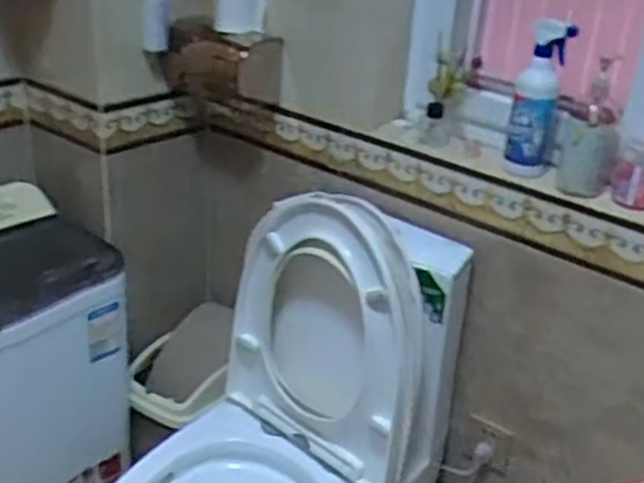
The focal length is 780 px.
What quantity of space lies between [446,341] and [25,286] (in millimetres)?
685

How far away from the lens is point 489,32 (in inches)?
54.96

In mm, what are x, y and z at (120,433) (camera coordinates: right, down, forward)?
(-383, 364, 1499)

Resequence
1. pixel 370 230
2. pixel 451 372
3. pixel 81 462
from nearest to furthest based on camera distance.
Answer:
pixel 370 230 → pixel 451 372 → pixel 81 462

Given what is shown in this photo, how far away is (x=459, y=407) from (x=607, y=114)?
58.0 cm

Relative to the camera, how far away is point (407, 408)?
1.232 meters

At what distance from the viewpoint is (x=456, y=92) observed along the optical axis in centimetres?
131.2

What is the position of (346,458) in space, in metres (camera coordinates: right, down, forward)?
(0.040, 0.353, 1.273)

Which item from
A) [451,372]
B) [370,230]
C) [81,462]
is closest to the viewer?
[370,230]

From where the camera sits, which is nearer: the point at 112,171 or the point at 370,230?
the point at 370,230

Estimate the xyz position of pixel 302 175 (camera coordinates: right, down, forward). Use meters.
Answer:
(-0.037, -0.123, 1.451)

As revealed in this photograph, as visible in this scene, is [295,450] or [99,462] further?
[99,462]

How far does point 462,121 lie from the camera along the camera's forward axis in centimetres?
134.6

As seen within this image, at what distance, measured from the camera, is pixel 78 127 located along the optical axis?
1.408 m

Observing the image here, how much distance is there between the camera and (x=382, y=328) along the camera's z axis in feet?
3.790

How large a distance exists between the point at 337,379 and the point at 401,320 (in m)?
0.163

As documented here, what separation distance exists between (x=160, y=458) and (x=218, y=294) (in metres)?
0.425

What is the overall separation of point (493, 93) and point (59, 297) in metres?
0.807

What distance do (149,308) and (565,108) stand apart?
0.891 meters

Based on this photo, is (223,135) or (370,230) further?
(223,135)

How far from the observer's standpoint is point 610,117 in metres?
1.157

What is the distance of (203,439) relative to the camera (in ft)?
4.618

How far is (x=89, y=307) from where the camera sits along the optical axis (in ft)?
4.383
